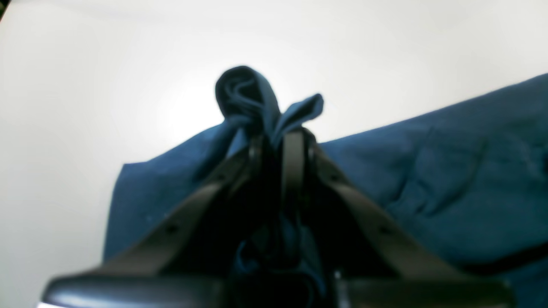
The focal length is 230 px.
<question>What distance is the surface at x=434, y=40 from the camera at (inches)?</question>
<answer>7.7in</answer>
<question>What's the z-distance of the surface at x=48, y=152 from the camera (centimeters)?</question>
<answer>25.1cm</answer>
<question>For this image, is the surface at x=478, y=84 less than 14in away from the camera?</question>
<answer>yes</answer>
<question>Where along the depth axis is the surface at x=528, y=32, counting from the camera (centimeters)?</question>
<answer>18.0cm</answer>
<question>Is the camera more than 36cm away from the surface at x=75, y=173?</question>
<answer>no</answer>
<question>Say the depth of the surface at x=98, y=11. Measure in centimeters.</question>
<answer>31.6cm</answer>
